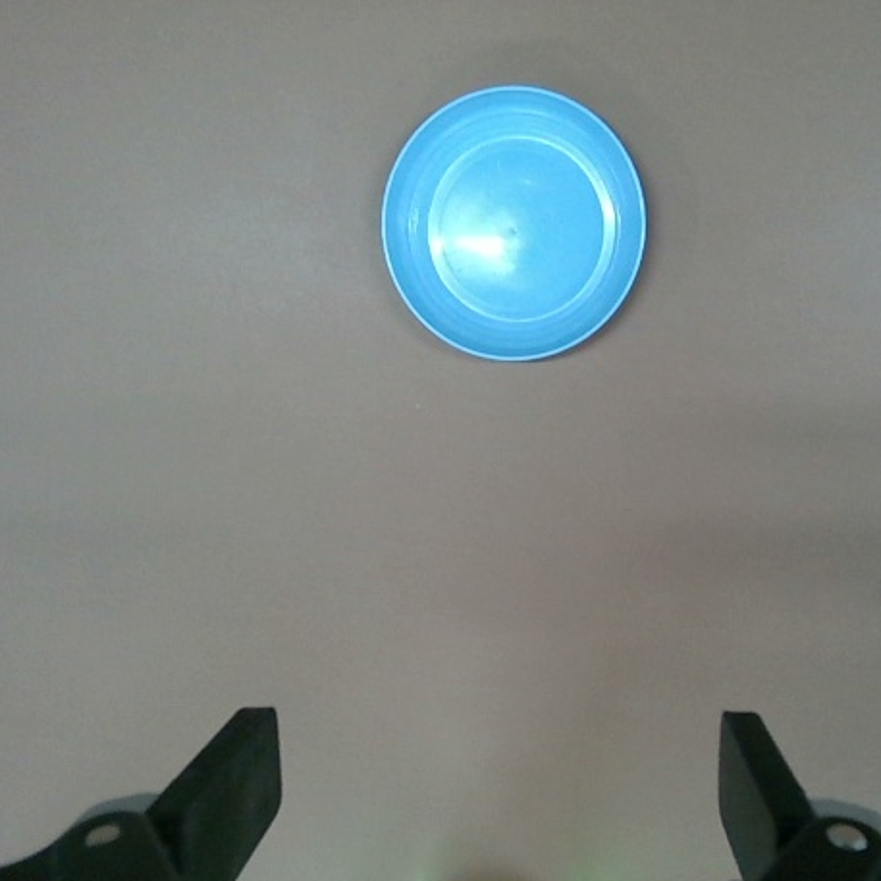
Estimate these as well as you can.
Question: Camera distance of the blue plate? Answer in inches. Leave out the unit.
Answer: 23

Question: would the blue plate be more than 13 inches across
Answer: nope

